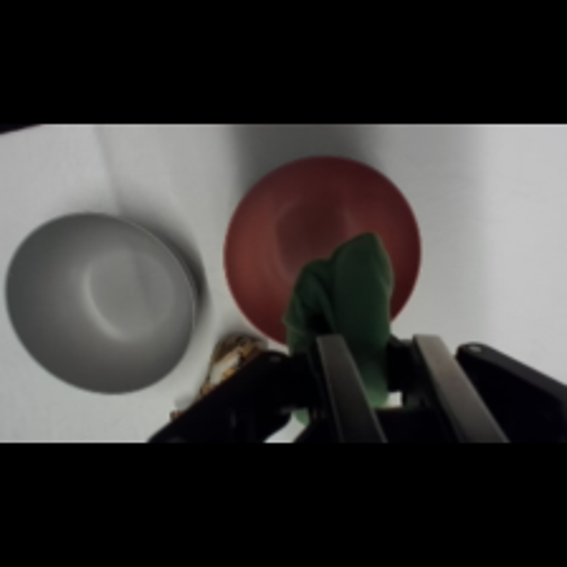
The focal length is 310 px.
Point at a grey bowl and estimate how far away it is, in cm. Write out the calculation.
Position in the image: (102, 299)
Edges: (63, 377), (138, 225)
Size in pixels = √((138 - 63)² + (377 - 225)²) = 169 px
Real size ≈ 16.7 cm
Distance from the camera = focal length × real size / size in pixels = 310 × 16.7 / 169 = 30.6 cm
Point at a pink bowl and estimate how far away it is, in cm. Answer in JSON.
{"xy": [292, 241], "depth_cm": 31.9}
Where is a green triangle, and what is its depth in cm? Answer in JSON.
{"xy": [342, 302], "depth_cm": 13.0}
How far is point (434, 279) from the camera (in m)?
0.334
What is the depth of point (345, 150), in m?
0.304
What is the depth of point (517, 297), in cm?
33.9
